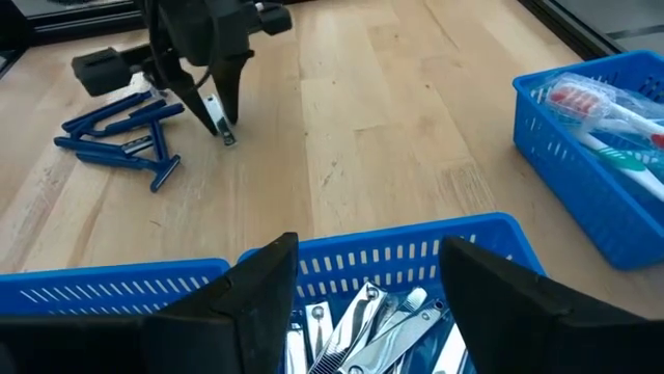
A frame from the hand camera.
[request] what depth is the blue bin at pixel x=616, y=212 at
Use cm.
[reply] 19.0
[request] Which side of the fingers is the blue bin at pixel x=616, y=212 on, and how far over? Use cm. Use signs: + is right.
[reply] +15.2
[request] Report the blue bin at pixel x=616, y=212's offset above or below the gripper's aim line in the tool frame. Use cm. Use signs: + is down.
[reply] +2.4
